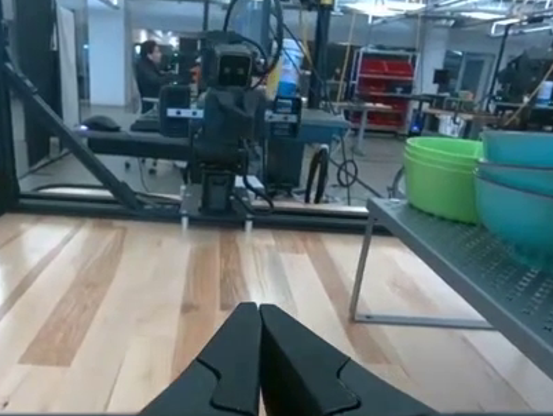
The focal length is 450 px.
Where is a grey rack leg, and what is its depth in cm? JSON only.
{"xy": [440, 323], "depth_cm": 49.3}
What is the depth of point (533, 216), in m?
0.27
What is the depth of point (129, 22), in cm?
352.6
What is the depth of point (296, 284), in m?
0.57
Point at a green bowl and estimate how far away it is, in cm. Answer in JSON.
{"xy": [440, 186], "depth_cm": 38.5}
